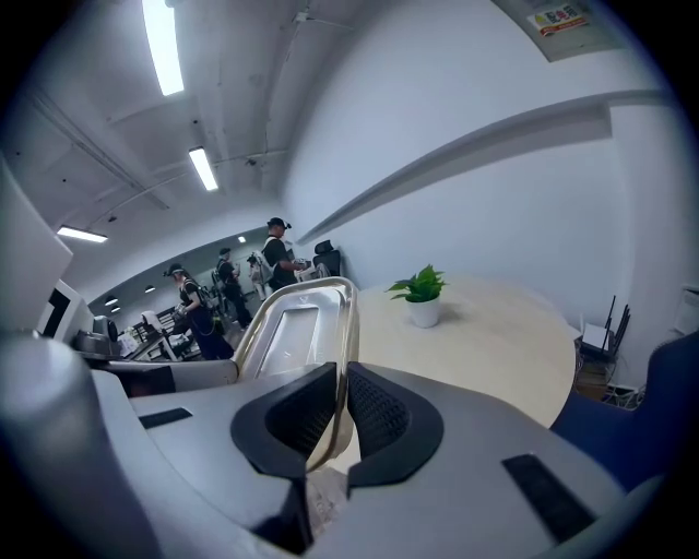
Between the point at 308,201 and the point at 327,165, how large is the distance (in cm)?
86.2

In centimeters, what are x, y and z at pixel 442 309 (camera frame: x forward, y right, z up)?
(55.9, 35.2, -11.7)

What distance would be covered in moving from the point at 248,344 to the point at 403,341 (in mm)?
445

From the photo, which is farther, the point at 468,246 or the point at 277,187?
the point at 277,187

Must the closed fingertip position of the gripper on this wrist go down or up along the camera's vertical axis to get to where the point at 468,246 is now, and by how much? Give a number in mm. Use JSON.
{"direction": "up", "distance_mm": 285}

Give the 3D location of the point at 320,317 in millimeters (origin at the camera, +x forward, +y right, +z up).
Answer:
(151, -26, -37)

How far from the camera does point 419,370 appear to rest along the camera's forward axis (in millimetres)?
348

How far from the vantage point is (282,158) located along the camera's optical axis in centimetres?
275.4

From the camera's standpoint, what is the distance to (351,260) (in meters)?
2.40

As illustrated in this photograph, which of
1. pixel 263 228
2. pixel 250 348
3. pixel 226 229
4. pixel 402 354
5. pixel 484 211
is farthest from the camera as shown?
pixel 263 228

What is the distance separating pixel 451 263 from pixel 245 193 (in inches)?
175.58

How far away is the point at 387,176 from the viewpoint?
47.92 inches

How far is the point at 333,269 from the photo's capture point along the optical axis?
240.7 centimetres

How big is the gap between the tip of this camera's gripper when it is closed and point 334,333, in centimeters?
3.3

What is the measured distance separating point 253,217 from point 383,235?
3.44 m

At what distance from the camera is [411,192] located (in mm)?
1251

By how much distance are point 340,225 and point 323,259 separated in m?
0.57

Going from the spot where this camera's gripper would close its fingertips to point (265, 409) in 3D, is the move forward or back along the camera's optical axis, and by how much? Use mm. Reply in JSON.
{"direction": "back", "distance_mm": 55}

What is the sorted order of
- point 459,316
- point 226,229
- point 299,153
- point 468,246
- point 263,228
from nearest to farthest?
1. point 459,316
2. point 468,246
3. point 299,153
4. point 226,229
5. point 263,228

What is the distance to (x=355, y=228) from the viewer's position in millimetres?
2052

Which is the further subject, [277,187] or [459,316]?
[277,187]

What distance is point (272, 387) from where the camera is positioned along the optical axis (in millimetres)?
71

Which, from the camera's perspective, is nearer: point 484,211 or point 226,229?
point 484,211

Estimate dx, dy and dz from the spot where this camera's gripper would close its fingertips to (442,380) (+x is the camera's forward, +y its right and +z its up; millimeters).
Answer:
(191, 213, -171)

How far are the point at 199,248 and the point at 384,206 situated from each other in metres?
4.16

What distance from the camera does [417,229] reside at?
1.34 m

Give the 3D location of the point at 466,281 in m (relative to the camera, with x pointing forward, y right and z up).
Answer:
(0.707, 0.581, -0.015)
